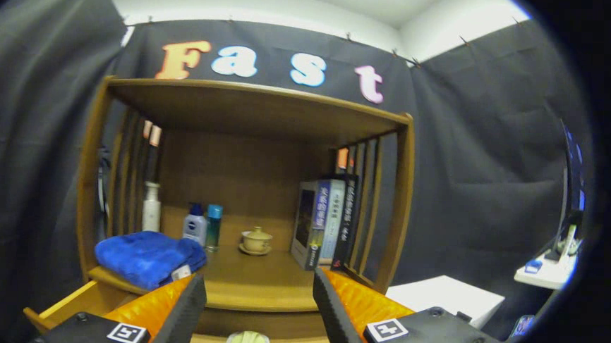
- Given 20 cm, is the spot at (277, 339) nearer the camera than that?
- nope
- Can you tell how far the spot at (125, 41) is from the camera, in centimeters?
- 84.7 cm
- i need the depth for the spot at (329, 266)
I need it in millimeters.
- 511 mm
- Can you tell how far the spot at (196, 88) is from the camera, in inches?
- 12.3 in
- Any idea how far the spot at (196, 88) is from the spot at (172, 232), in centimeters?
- 50.4 cm
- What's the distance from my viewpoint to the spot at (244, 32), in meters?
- 1.090 m
